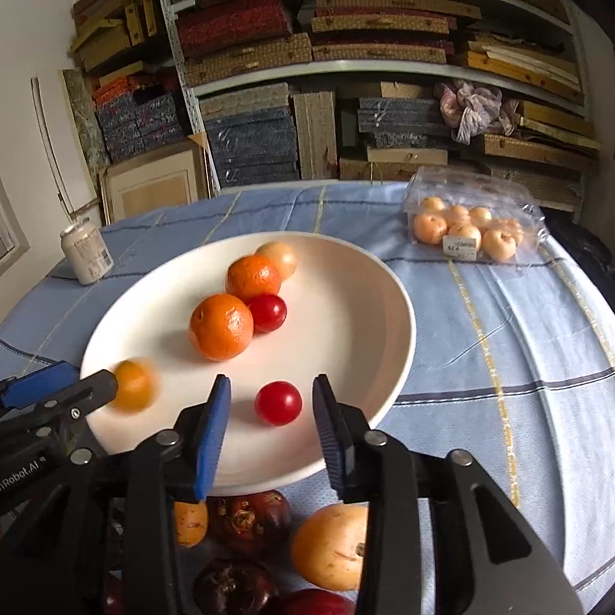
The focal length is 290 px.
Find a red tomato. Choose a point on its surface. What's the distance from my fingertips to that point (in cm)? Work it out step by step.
Where the fingertips would meet: pixel (273, 391), depth ≈ 12.9 cm
Red tomato: pixel (278, 400), depth ≈ 15.7 cm
Forward = object depth − fingertip depth = 15.7 − 12.9 = 2.8 cm
Right of the fingertips ≈ 0.3 cm
Down from the fingertips ≈ 1.3 cm
Total distance = √(forward² + right² + down²) = √(2.8² + 0.3² + 1.3²) = 3.1 cm
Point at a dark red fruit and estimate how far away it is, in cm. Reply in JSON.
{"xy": [250, 524], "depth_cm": 11.3}
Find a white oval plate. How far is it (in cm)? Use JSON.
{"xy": [349, 323], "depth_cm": 22.2}
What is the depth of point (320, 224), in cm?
37.3
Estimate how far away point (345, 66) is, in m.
0.785
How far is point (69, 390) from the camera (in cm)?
11.9
